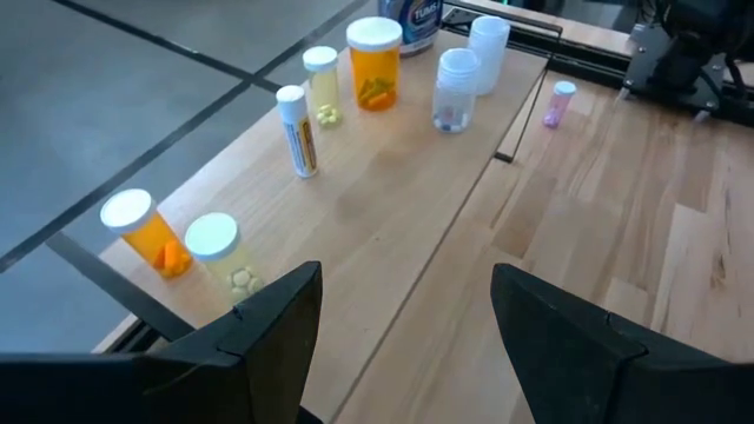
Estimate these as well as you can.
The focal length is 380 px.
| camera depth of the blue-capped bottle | 38.3 centimetres |
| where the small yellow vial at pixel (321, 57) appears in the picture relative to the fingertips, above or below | above |
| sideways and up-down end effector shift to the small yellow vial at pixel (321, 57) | left by 5.6 centimetres, then up by 7.0 centimetres |
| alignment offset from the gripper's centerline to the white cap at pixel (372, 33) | left by 1.6 centimetres, then up by 8.8 centimetres |
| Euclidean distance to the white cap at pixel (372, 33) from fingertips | 25.7 centimetres |
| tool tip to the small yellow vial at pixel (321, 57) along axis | 22.3 centimetres |
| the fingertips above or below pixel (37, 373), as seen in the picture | above |
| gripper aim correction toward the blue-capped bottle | right by 3.2 centimetres, then up by 10.1 centimetres |
